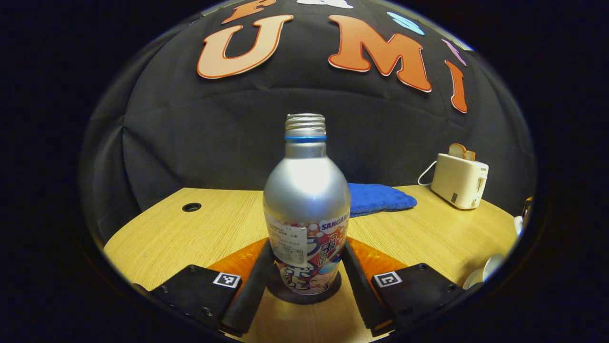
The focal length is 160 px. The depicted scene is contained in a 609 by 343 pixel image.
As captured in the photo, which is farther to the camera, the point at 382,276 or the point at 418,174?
the point at 418,174

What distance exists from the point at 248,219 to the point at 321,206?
0.244 meters

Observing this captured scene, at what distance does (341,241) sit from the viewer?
0.342 ft

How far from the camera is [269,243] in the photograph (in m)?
0.125

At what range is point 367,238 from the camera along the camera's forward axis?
223 millimetres

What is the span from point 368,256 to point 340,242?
1.15 inches

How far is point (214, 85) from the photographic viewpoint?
11.55 inches

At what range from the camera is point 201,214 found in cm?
27.5

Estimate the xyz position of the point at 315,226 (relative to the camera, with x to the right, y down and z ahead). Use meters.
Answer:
(0.006, 0.035, 0.086)

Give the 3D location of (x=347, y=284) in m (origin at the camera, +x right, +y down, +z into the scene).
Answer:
(0.050, 0.148, 0.132)

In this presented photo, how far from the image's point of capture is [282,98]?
337mm

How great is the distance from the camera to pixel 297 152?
9.3 centimetres

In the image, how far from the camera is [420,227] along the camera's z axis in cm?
23.1

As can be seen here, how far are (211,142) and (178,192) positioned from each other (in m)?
0.238

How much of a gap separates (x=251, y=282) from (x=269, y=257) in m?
0.041

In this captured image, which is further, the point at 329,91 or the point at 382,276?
the point at 329,91

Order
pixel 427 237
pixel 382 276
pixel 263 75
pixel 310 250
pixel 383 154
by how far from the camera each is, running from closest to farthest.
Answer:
pixel 382 276 → pixel 310 250 → pixel 427 237 → pixel 263 75 → pixel 383 154
